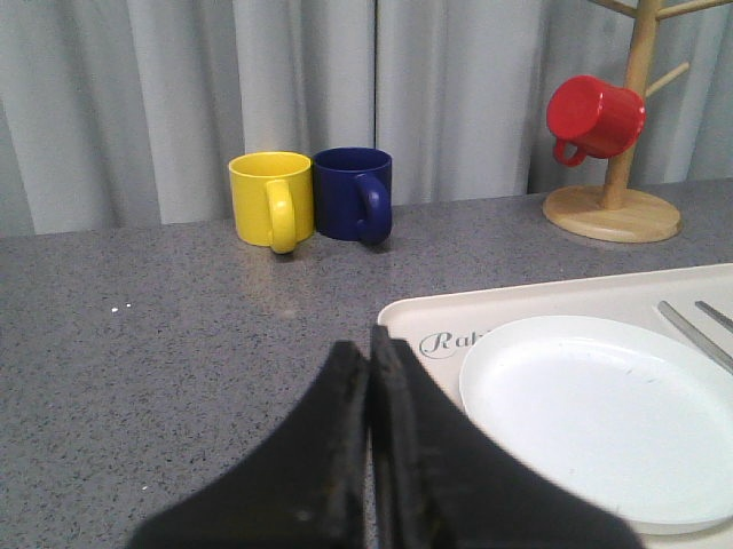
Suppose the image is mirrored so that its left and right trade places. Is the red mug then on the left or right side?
left
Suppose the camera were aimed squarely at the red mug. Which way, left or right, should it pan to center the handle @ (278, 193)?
left
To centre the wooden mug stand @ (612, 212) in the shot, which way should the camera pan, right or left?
right
